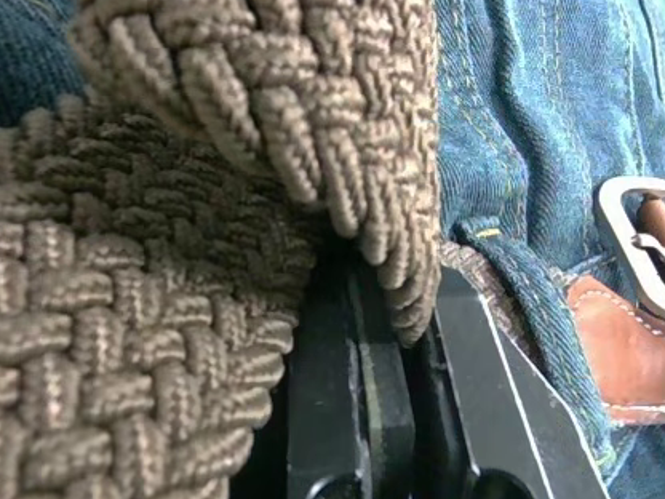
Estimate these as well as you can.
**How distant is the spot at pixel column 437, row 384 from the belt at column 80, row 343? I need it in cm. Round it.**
3 cm.

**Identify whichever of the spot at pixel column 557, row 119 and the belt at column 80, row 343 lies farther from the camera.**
The spot at pixel column 557, row 119.

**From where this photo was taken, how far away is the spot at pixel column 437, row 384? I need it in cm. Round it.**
6 cm.

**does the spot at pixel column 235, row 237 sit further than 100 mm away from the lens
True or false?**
False.

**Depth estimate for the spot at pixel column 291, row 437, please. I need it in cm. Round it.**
6 cm.

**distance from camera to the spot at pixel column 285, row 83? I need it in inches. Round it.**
2 in.

